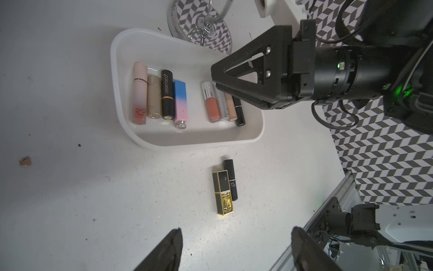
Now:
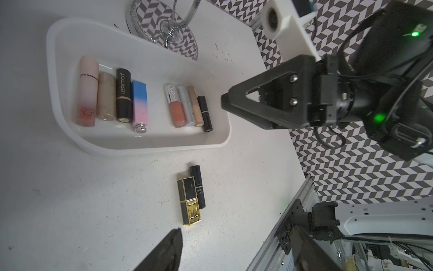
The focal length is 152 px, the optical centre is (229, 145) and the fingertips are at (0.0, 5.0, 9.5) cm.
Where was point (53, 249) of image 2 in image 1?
[120, 224]
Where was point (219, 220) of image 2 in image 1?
[251, 212]
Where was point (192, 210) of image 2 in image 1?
[225, 202]
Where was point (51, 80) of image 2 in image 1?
[115, 88]
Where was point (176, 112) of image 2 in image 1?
[212, 107]
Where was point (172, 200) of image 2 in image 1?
[208, 190]
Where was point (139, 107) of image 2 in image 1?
[180, 105]
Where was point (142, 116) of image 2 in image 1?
[182, 113]
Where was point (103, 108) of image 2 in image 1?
[151, 108]
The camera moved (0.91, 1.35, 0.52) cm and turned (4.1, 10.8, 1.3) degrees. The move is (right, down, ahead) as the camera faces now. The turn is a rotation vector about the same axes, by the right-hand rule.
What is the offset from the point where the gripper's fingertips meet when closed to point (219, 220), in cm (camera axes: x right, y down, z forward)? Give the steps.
Match in image 1: (251, 212)
Lens distortion: small
Corrected for the turn = (251, 212) rotated by (-4.1, -10.8, -1.3) degrees = (224, 224)
Parallax in x = 224 - 219 = 5 px, too small to triangulate
Depth ≈ 33.1 cm
Right of the camera ≈ -2.1 cm
Down from the camera ≈ 15.2 cm
Offset = (right, down, depth) - fingertips = (-2.1, 15.2, 33.1) - (0.0, 5.0, 9.5) = (-2.1, 10.2, 23.6) cm
Between the fingers? no
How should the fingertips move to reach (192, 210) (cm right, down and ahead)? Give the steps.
Match in image 1: (225, 202)
Lens distortion: small
Corrected for the turn = (225, 202) rotated by (-4.1, -10.8, -1.3) degrees = (197, 217)
Parallax in y = 217 - 210 = 7 px, too small to triangulate
Depth ≈ 27.2 cm
Right of the camera ≈ -6.7 cm
Down from the camera ≈ 11.0 cm
Offset = (right, down, depth) - fingertips = (-6.7, 11.0, 27.2) - (0.0, 5.0, 9.5) = (-6.7, 6.0, 17.7) cm
Between the fingers? no
